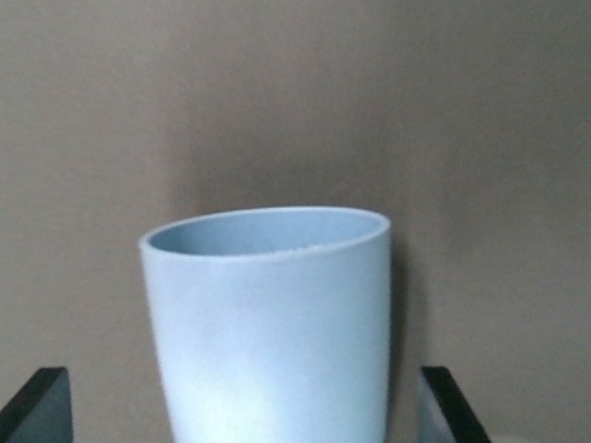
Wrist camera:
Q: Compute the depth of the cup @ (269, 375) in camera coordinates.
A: Roughly 6.3 inches.
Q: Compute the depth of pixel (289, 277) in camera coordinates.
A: Roughly 6.1 inches.
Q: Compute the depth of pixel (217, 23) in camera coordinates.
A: Roughly 8.9 inches.
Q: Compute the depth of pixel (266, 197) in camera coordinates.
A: Roughly 9.0 inches.
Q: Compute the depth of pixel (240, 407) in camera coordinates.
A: Roughly 6.4 inches.
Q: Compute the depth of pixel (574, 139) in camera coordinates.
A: Roughly 8.8 inches.
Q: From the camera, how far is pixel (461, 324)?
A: Roughly 9.1 inches.
